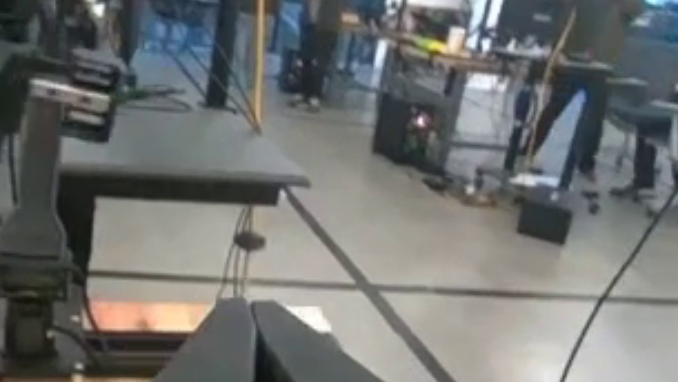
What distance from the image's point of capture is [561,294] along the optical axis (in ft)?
12.079

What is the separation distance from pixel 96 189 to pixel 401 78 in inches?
175.19

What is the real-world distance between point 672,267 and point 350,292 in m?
2.098

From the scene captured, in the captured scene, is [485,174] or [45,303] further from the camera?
[485,174]

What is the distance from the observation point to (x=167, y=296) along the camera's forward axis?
9.113ft

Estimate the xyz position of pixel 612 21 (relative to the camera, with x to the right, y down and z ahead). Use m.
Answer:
(1.527, -0.975, 4.531)

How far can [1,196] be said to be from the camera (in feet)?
3.340

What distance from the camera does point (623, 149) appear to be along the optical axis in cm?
578.0

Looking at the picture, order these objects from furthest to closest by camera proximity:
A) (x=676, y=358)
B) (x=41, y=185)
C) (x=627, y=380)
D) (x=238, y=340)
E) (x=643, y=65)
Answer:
1. (x=643, y=65)
2. (x=676, y=358)
3. (x=627, y=380)
4. (x=41, y=185)
5. (x=238, y=340)

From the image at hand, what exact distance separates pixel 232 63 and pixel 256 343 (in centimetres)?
146.2

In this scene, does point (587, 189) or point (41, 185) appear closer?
point (41, 185)

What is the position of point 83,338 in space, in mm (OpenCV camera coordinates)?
(-289, 168, 776)

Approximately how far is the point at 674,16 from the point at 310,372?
6130mm

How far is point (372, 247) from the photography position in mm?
3757

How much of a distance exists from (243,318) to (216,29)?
1438 millimetres

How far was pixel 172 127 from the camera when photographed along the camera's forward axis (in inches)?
52.02

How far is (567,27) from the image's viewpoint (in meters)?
4.415

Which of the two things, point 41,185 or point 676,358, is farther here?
point 676,358

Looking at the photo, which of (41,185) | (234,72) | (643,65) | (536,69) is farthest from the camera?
(643,65)

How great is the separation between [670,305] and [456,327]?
131.0 cm

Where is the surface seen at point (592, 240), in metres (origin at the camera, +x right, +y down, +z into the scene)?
(1.436, 0.296, 4.562)

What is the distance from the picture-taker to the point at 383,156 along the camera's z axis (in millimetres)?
5560

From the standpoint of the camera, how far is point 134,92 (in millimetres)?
1499
